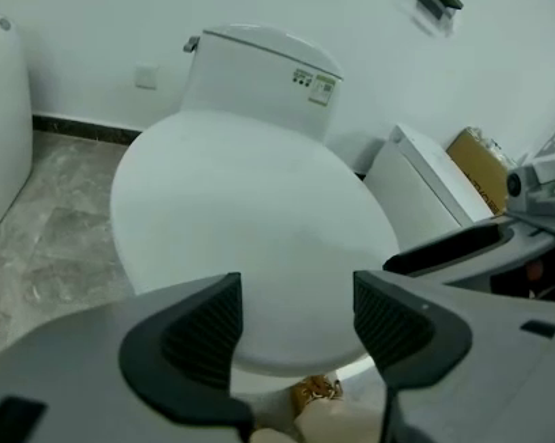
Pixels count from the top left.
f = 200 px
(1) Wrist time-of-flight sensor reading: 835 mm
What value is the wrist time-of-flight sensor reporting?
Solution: The wrist time-of-flight sensor is reporting 835 mm.
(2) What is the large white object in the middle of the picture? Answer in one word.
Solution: Toilet
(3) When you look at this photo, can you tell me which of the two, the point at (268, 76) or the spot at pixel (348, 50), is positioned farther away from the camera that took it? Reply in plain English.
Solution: It's the spot at pixel (348, 50).
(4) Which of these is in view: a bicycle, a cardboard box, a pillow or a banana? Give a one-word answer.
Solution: Box
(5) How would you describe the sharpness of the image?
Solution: Slightly soft and grainy
